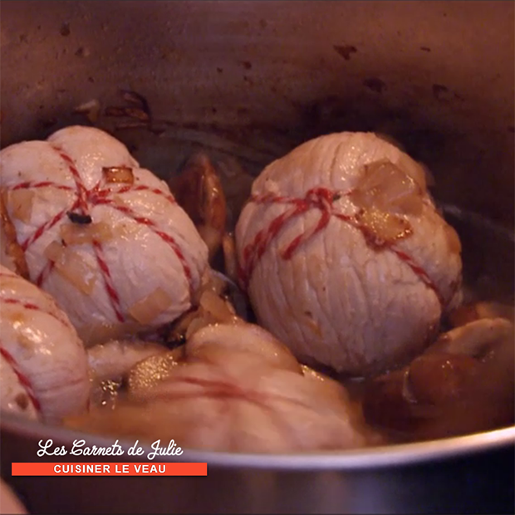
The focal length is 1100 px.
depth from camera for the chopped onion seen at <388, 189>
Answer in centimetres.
around 37.0 centimetres
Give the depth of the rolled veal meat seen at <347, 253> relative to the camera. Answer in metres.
around 0.360 metres
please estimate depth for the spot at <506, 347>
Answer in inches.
around 14.1 inches
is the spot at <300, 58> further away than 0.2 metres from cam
yes
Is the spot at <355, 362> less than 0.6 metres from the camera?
yes
